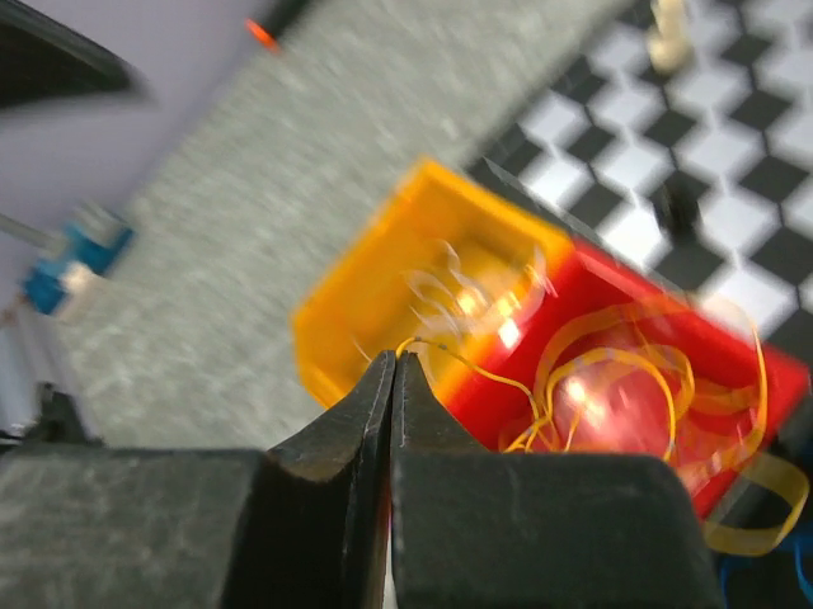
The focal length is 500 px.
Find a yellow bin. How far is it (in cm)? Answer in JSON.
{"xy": [445, 244], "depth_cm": 37.8}
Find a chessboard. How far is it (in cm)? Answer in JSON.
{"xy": [586, 157], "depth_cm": 34.7}
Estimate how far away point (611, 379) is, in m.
0.296
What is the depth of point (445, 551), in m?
0.030
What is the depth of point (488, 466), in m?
0.033
